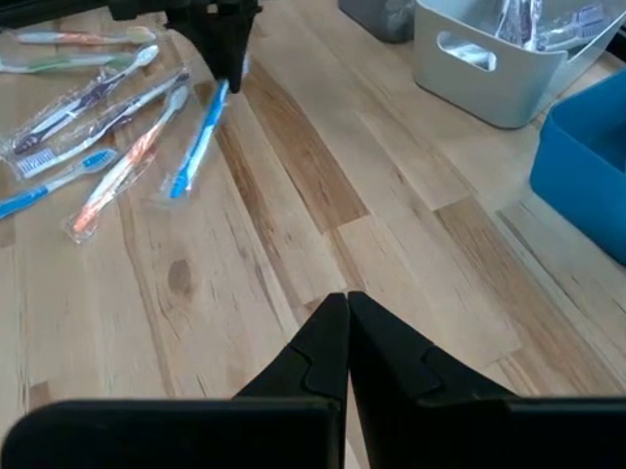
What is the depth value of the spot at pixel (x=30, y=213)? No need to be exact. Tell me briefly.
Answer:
It's about 35cm away.
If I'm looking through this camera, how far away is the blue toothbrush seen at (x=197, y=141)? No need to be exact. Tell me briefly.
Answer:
The depth is 38cm.
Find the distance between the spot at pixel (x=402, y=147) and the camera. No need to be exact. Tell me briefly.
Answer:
37cm.
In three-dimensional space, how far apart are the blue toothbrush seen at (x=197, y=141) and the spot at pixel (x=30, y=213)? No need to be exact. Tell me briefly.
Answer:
It's about 15cm.
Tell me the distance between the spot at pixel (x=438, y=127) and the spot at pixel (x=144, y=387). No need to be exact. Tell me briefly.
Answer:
Just about 32cm.
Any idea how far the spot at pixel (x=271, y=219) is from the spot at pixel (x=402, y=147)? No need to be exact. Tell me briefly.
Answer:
It comes to 13cm.
